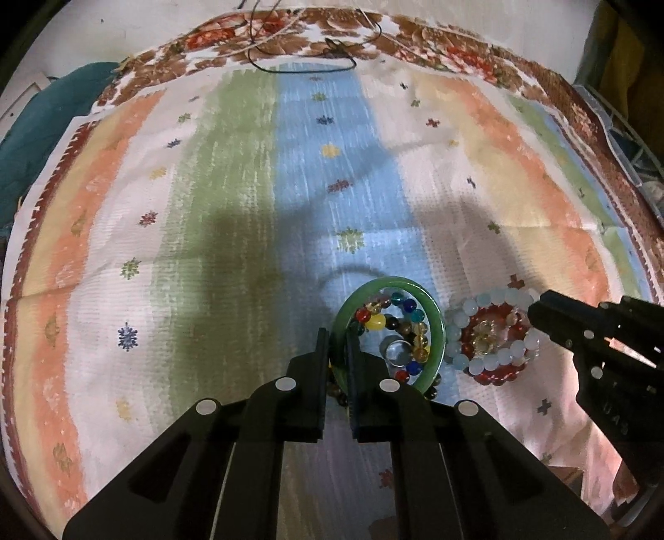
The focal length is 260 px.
Seen from the camera, the spot at pixel 541,207 lies at a depth of 24 centimetres.
Comparing the spot at pixel 456,222 and the spot at pixel 265,359, the smaller distance from the camera belongs to the spot at pixel 265,359.
Of the spot at pixel 521,246 and the spot at pixel 152,273, the more distant from the viewpoint is the spot at pixel 521,246.
In the real scene, the spot at pixel 152,273 and the spot at pixel 521,246 are separated by 34 centimetres, point to point.
The spot at pixel 288,330 has a depth from the camera of 16 centimetres.
